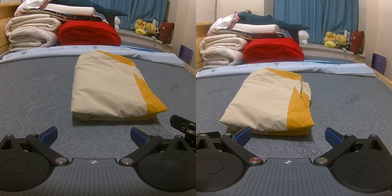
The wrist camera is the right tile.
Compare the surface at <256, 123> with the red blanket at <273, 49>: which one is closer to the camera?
The closer one is the surface at <256, 123>.

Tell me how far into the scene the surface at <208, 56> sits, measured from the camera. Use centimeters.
95.8 centimeters from the camera.

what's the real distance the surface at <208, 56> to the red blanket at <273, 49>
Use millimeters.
My estimate is 779 millimeters.

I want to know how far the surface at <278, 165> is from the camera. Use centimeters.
Depth: 5.3 centimeters.

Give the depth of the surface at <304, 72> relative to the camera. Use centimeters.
It's 89.5 centimeters away.

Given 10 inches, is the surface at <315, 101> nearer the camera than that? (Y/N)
N

